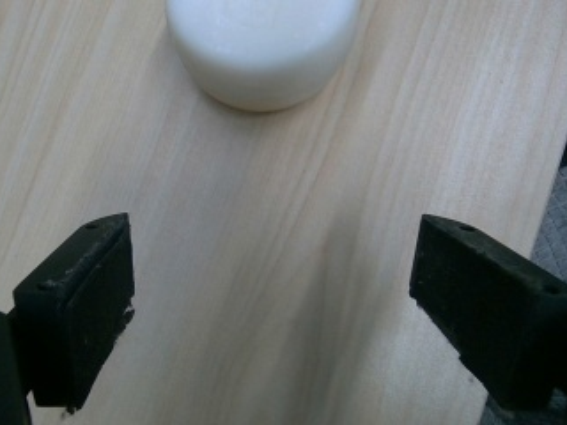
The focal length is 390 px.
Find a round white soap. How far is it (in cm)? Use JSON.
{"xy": [261, 48], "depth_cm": 11.6}
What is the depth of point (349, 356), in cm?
13.7
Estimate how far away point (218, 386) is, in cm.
14.3
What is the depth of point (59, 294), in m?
0.065
